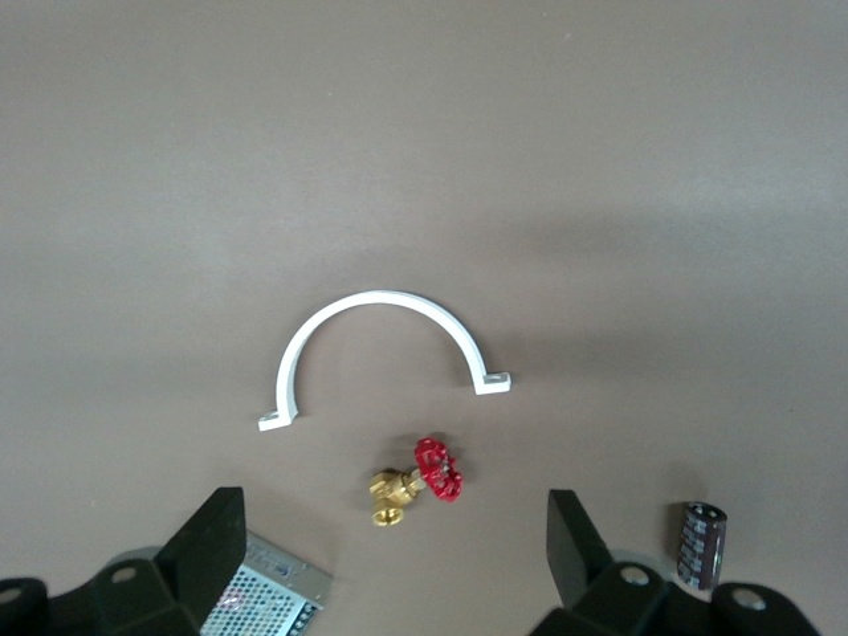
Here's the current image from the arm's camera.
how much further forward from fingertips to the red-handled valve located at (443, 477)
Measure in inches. approx. 8.4 in
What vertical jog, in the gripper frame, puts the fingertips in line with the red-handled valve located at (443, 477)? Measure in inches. 2.8 in down
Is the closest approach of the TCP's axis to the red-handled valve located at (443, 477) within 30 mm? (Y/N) N
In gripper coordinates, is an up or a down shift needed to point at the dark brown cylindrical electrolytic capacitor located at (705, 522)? down
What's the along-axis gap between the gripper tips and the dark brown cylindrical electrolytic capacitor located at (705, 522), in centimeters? approx. 22.4 cm
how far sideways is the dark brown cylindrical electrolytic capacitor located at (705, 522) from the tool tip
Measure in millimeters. 226 mm to the right
